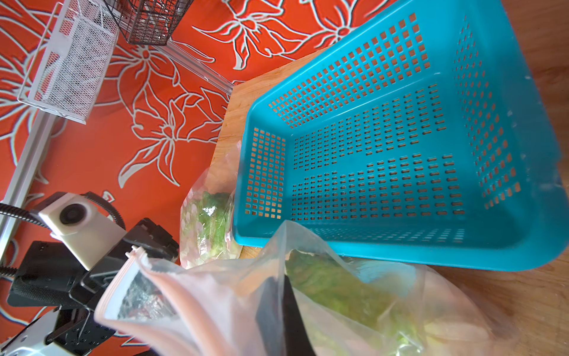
The distance from the camera to point (168,86) is 69 centimeters.
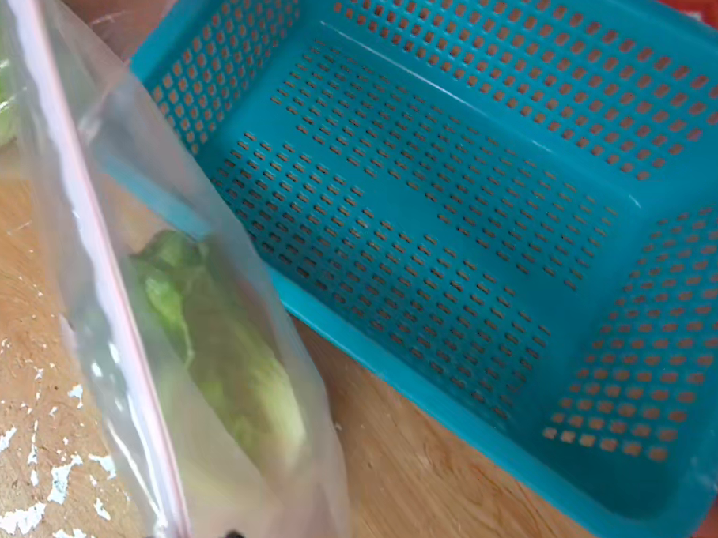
The distance from the camera to point (205,96) is 37 centimeters.
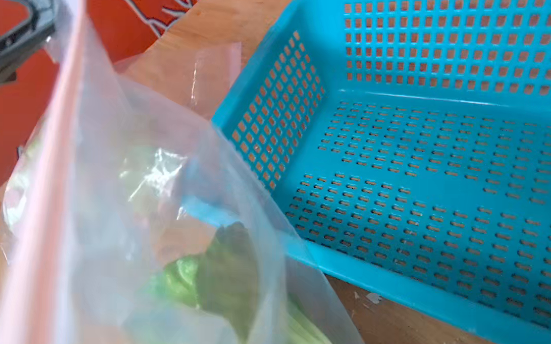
The distance from the camera to point (331,162) is 37 centimeters.
